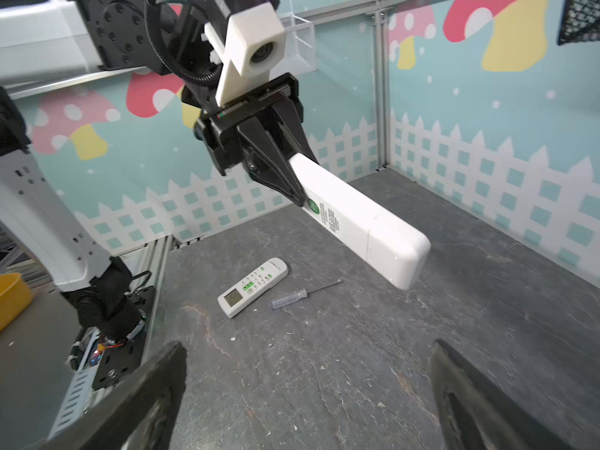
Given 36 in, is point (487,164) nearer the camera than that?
yes

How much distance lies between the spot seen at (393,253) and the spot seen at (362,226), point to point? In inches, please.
Around 1.0 in, point to point.

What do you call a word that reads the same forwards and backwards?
A palindrome

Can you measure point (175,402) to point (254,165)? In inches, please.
I'd say 7.4 in.

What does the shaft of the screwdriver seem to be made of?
It seems to be made of metal.

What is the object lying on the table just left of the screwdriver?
It is a white remote control with a small screen and buttons.

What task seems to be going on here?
A robot arm seems to be picking up or moving a long white object above a table.

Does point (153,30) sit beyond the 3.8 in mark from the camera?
yes

